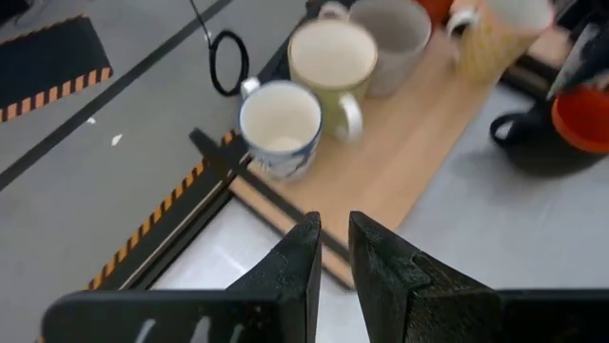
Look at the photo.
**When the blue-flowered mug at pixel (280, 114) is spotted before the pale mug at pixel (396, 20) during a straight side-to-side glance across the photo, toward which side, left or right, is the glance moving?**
Right.

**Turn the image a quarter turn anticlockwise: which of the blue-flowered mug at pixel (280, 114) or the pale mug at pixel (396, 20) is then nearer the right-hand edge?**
The blue-flowered mug.

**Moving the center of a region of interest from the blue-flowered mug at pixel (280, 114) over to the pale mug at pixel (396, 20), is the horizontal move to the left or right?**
Right.

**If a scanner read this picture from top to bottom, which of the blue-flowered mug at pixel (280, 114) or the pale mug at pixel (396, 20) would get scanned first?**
The pale mug.

